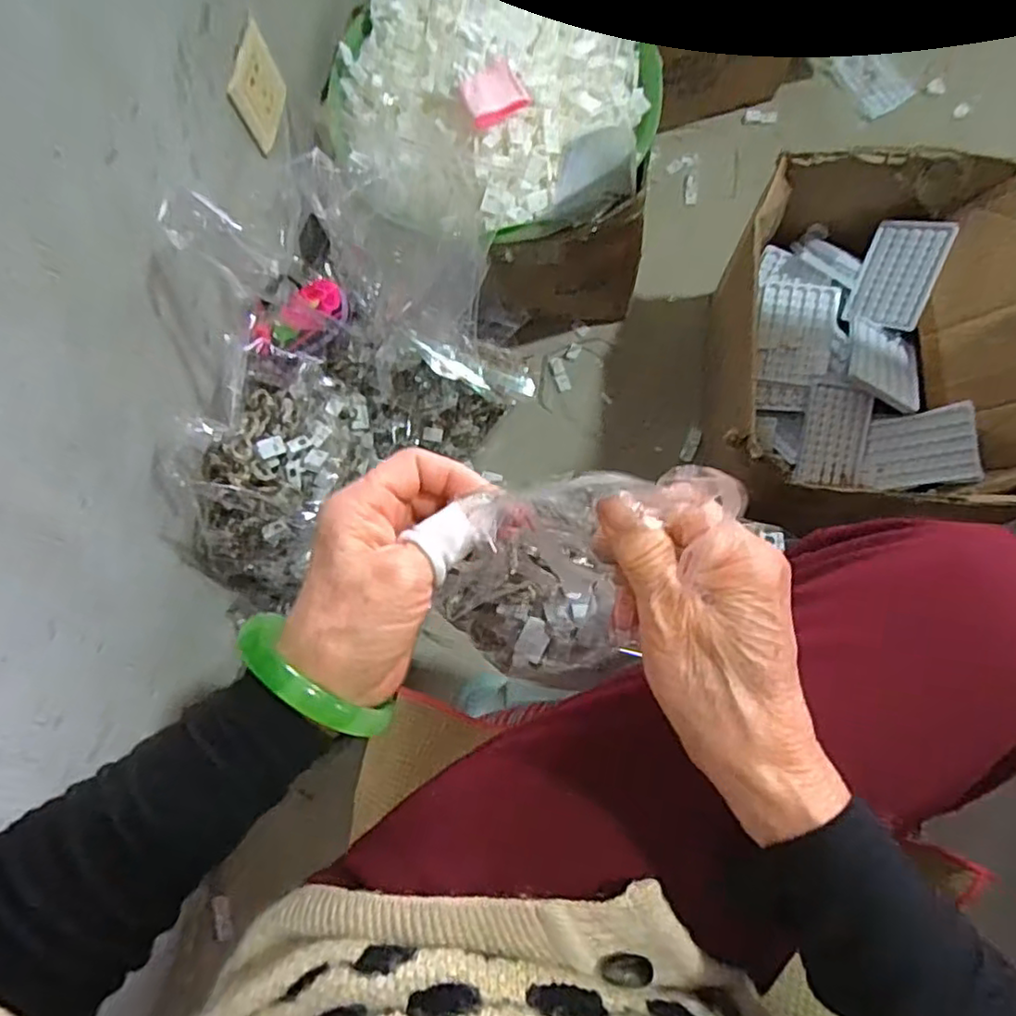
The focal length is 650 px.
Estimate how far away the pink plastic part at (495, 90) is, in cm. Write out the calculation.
Endpoints: (467, 110), (520, 79)
Real size ~ 6.6 cm
Size in pixels = sqrt((520 - 467)**2 + (110 - 79)**2) = 61 px
Distance = focal length * real size / size in pixels = 650 * 6.6 / 61 = 70.3 cm
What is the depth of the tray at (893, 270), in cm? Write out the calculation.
Endpoints: (925, 221), (880, 327)
Real size ~ 14.7 cm
Size in pixels = sqrt((925 - 880)**2 + (327 - 221)**2) = 115 px
Distance = focal length * real size / size in pixels = 650 * 14.7 / 115 = 83.1 cm
